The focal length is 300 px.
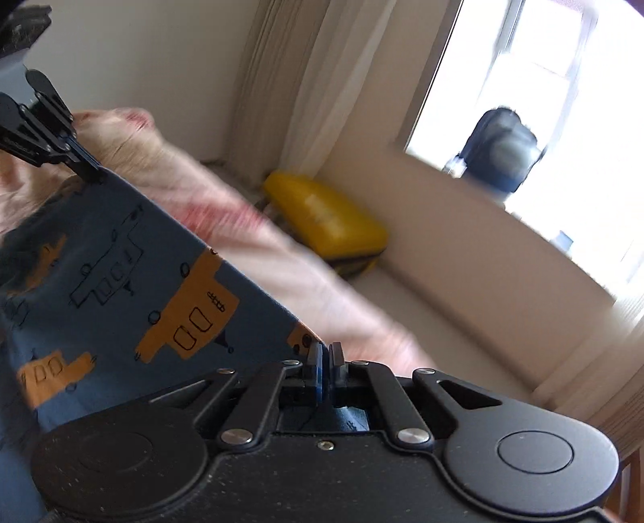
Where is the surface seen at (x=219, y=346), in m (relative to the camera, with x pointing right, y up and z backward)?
(-0.053, -0.035, -0.142)

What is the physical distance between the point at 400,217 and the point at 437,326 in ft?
1.857

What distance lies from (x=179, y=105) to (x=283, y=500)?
90.12 inches

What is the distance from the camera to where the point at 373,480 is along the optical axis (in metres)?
0.044

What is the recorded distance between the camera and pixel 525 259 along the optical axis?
3.589 feet

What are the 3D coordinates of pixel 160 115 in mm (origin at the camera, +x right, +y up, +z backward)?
(-1136, 1108, -1638)

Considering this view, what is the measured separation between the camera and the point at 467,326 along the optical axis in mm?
1358

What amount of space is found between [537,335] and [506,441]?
4.664 feet

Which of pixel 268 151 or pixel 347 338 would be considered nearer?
pixel 347 338

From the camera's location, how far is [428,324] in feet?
4.421

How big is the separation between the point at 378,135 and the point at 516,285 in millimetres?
990

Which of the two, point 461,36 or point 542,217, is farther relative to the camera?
point 542,217

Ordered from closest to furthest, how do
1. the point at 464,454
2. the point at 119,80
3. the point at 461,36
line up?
1. the point at 464,454
2. the point at 461,36
3. the point at 119,80

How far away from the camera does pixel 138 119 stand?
66.9cm

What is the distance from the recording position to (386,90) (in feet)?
4.272

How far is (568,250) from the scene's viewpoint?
38.02 inches

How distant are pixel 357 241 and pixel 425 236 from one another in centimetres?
35.5

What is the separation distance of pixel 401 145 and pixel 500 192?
1.773 ft

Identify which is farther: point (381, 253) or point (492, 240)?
point (381, 253)

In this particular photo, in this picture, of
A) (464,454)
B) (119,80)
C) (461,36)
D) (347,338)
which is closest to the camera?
(464,454)

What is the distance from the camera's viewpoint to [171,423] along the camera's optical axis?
0.055m

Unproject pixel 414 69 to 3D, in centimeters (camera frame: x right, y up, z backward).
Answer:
(43.5, 100.6, -117.6)

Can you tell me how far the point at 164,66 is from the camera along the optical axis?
4.593 ft
